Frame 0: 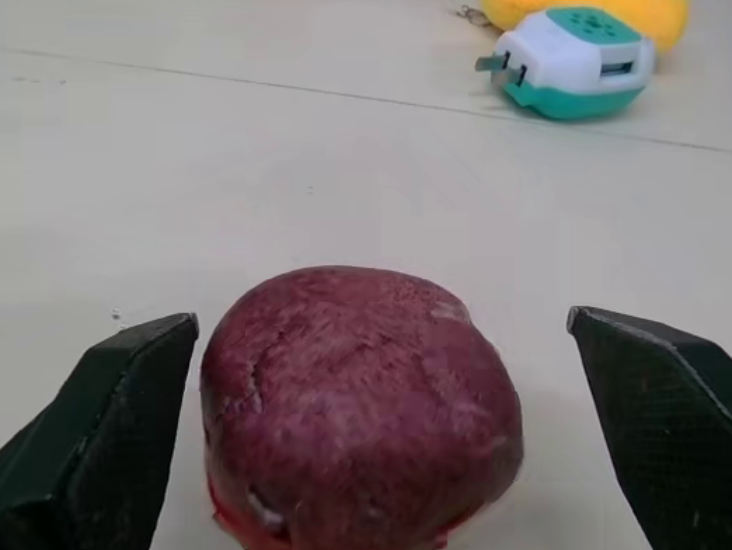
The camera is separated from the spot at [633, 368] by 8.4 centimetres.
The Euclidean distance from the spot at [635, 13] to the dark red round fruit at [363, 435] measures 30.0 centimetres.
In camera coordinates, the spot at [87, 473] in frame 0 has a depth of 5.9 centimetres.
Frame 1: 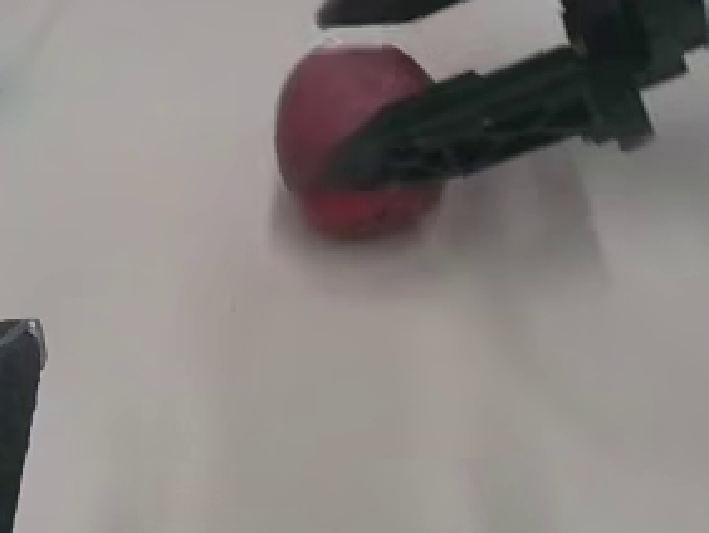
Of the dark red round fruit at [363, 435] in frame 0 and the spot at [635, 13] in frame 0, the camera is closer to the dark red round fruit at [363, 435] in frame 0.
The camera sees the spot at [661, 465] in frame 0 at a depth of 7.7 centimetres.
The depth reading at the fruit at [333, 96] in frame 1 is 28.1 centimetres.
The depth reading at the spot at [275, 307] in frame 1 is 28.3 centimetres.
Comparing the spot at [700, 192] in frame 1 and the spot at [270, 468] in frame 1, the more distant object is the spot at [700, 192] in frame 1.
